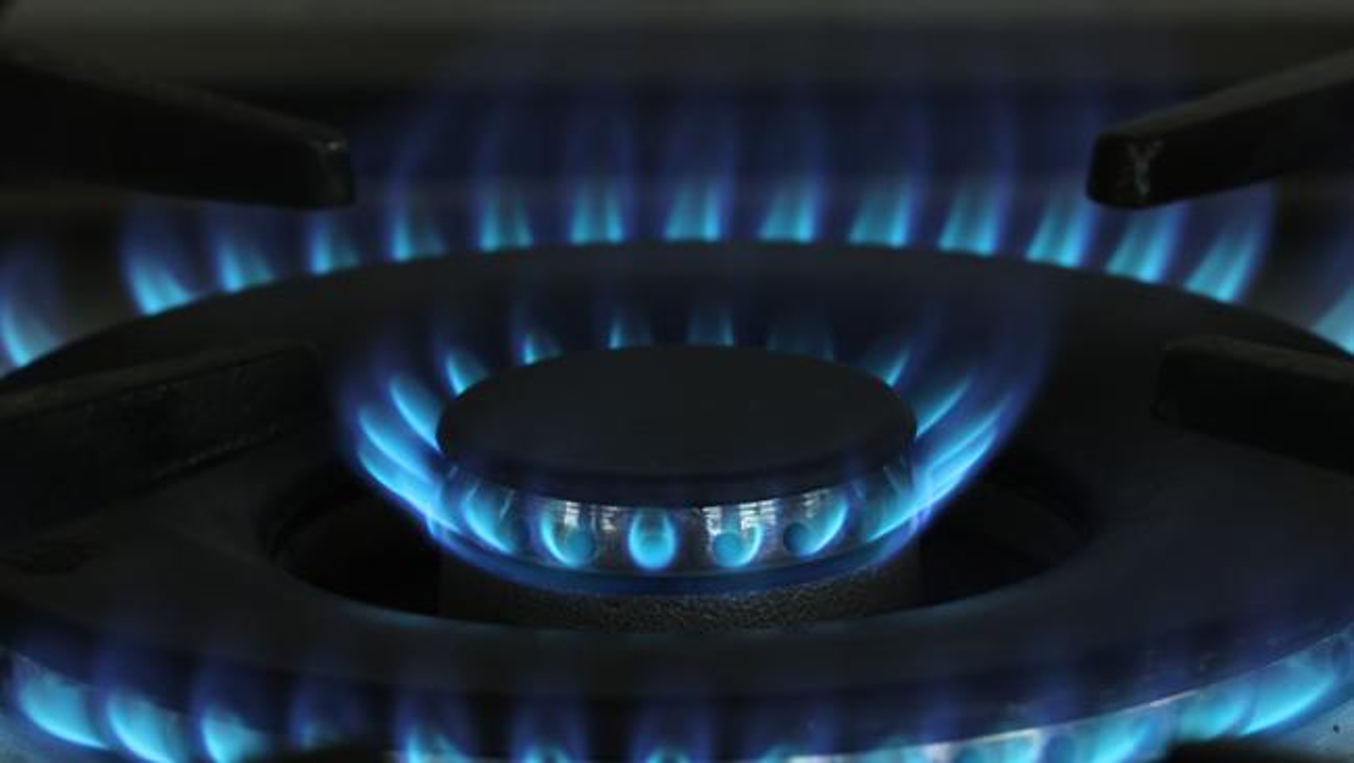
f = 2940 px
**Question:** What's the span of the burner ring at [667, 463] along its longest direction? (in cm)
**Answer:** I make the burner ring at [667, 463] about 4.0 cm.

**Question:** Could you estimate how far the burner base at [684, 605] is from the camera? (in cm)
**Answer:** Its depth is about 25.1 cm.

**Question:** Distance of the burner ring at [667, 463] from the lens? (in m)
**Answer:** The camera is 0.254 m from the burner ring at [667, 463].

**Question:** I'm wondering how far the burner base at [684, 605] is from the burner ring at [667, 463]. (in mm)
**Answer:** 13 mm

